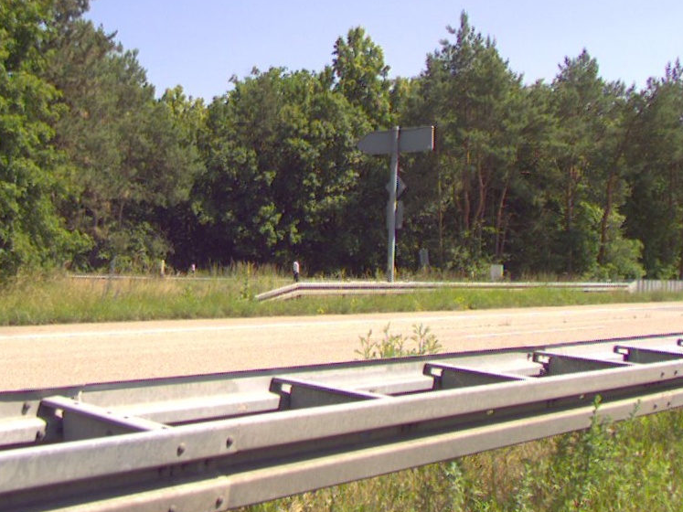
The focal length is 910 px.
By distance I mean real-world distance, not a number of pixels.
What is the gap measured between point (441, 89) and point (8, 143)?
37.7 metres

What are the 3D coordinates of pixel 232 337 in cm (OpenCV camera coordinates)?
(-168, 122, 1405)

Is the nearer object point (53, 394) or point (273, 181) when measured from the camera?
point (53, 394)

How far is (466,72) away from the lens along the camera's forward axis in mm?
58635

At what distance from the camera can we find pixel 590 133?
2726 inches

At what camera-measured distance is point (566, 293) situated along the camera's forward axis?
35.4 metres

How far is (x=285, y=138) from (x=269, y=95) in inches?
139

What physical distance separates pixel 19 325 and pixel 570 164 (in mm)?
60370

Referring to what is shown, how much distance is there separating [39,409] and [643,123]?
203ft

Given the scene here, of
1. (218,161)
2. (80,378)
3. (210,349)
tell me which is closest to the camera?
(80,378)

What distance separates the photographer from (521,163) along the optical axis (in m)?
58.8

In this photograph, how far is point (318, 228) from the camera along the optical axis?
58481mm

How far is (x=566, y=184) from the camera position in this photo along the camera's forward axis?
239 feet

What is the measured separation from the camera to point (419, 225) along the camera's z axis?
6460 centimetres

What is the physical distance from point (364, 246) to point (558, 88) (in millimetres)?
15608

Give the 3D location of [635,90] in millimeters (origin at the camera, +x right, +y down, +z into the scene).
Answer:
(17517, -9810, 62462)

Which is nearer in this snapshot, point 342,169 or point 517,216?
point 342,169

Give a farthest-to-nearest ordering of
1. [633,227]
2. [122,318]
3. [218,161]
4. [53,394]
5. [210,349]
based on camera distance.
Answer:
[633,227] → [218,161] → [122,318] → [210,349] → [53,394]

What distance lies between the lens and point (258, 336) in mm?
14521

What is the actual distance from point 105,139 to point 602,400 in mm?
42334

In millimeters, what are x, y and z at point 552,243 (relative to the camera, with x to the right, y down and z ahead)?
(13371, -733, 65080)

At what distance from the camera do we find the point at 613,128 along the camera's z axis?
2540 inches

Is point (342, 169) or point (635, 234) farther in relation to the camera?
point (635, 234)
